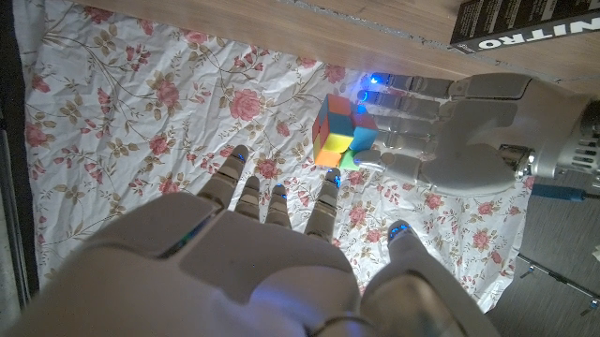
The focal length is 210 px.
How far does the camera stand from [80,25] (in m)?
0.471

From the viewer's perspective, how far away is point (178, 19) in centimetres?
44.2

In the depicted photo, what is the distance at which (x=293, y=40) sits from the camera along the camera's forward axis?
45.8 centimetres

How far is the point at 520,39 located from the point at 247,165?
1.867 feet

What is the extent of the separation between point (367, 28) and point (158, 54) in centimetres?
48.3

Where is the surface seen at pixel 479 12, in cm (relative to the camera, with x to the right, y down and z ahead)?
(20.1, -17.3, 24.0)

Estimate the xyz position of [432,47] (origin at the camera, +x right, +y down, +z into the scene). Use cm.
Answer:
(23.5, -21.7, 38.3)

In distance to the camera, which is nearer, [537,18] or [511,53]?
[537,18]

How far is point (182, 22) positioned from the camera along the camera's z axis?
1.510 feet

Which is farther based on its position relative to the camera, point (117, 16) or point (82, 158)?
point (82, 158)

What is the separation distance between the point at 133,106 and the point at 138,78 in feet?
0.212

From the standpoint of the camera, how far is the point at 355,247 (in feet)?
2.365

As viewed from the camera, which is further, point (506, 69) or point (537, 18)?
point (506, 69)

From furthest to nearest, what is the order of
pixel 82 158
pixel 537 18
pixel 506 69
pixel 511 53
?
pixel 82 158 → pixel 506 69 → pixel 511 53 → pixel 537 18

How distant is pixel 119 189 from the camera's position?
567 millimetres

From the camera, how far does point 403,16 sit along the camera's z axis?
30.1cm

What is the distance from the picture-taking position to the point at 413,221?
2.389 ft

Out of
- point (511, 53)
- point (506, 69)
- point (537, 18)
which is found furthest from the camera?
point (506, 69)

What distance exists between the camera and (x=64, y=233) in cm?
57.3

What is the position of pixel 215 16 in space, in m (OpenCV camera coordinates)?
(-0.169, -0.282, 0.401)

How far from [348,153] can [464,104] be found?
122 millimetres

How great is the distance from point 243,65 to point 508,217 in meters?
1.071

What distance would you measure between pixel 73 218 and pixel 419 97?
2.769ft
